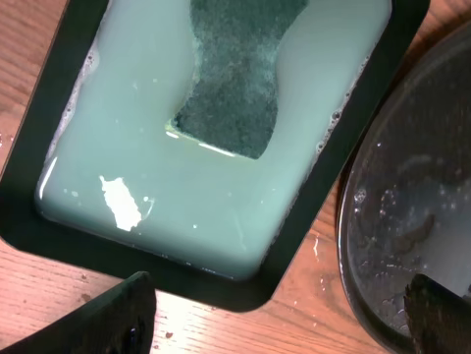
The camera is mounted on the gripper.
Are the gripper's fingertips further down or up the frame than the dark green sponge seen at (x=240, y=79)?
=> Down
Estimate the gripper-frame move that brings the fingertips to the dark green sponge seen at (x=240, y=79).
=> Left 2.8 centimeters, up 3.5 centimeters, forward 16.3 centimeters
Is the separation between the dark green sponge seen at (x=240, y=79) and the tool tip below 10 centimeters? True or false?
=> False
